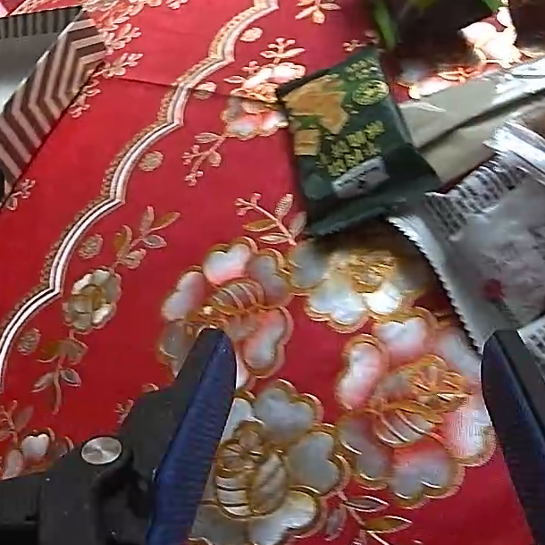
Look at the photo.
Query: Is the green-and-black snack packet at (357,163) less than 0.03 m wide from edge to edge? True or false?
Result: false
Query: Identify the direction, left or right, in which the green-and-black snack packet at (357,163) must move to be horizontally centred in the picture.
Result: left
